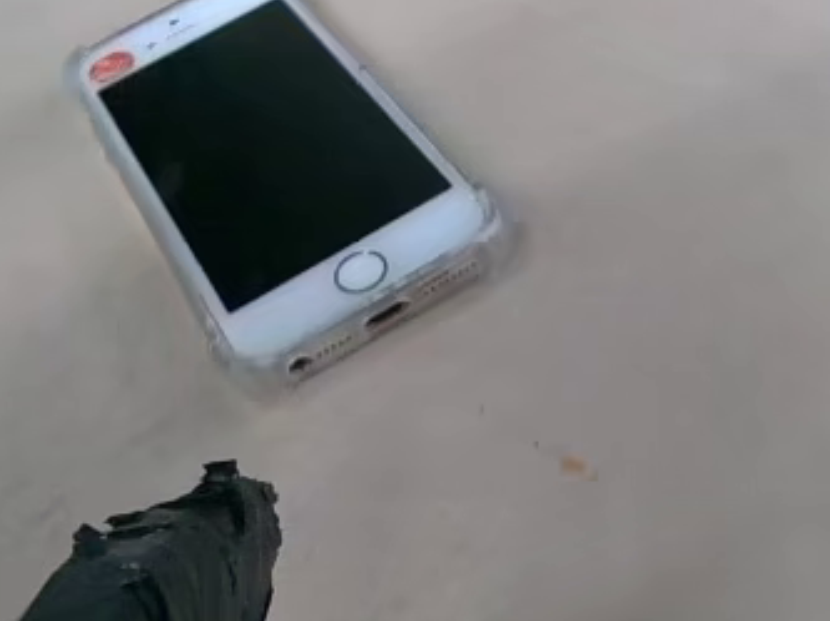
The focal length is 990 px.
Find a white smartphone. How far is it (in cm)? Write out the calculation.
Pixel: (305, 210)
Opposite edges: (156, 234), (394, 103)
Span in the image = √((394 - 156)² + (234 - 103)²) = 272 px
Physical span ≈ 5.8 cm
Depth = focal length × physical span / span in the image = 990 × 5.8 / 272 = 21.1 cm
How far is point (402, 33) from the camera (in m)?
0.23
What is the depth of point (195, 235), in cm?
20.4
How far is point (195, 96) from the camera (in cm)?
22.8
